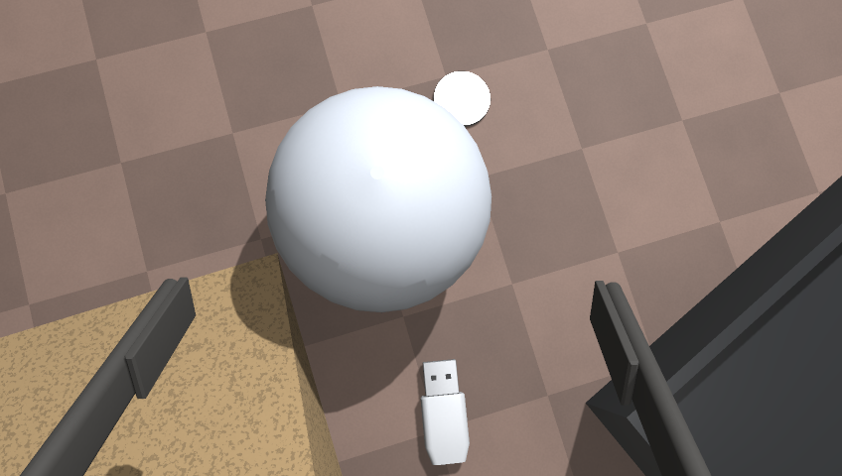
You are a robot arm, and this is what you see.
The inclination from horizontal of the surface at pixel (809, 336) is 0 degrees.
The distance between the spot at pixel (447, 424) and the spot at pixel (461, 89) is 13 centimeters.
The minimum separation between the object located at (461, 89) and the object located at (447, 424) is 9 centimeters.
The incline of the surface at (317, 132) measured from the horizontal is 37 degrees.
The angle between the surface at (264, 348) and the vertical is 54 degrees.
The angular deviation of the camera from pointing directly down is 9 degrees.
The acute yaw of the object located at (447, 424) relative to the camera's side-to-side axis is 85 degrees.
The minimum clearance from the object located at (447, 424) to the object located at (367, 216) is 3 centimeters.
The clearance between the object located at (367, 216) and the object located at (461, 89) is 2 centimeters.
